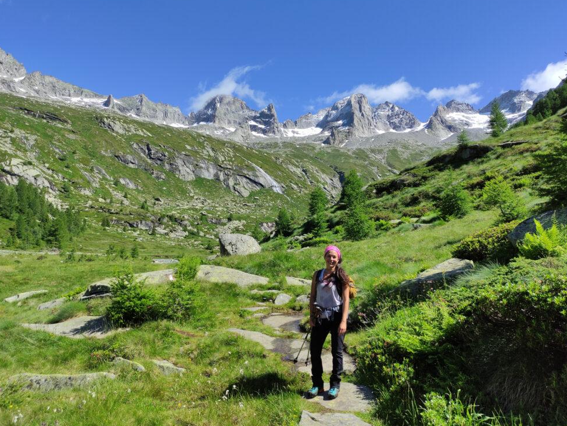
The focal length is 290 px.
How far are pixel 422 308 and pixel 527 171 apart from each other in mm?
31510

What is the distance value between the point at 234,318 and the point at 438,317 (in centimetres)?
777

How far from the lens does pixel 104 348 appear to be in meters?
7.39

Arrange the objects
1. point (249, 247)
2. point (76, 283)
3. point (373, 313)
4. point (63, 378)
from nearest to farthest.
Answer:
point (63, 378) → point (373, 313) → point (76, 283) → point (249, 247)

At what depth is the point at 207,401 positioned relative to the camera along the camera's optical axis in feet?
17.0

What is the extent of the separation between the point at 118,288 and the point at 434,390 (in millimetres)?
9732

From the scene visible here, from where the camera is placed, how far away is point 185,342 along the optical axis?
8.36 metres

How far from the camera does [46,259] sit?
3597 centimetres

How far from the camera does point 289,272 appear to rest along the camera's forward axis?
62.4ft

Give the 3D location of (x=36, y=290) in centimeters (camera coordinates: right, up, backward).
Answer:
(-1545, -489, -1784)

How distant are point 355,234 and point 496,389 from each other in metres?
26.7

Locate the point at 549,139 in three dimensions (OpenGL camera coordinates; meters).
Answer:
(34.55, 9.51, -37.13)

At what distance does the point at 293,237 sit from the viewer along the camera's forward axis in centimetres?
4943

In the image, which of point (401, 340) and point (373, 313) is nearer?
point (401, 340)

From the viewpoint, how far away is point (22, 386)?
16.2 feet

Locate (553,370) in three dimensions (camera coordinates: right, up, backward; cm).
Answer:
(364, -213, -383)

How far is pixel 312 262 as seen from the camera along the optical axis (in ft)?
65.2

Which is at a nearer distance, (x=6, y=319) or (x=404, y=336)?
(x=404, y=336)

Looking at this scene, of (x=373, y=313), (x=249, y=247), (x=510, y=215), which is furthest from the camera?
(x=249, y=247)

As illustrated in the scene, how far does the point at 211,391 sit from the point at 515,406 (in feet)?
16.3

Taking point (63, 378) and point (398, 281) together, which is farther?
point (398, 281)

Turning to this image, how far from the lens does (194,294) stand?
1099 centimetres

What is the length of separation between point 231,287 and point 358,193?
39.5 metres
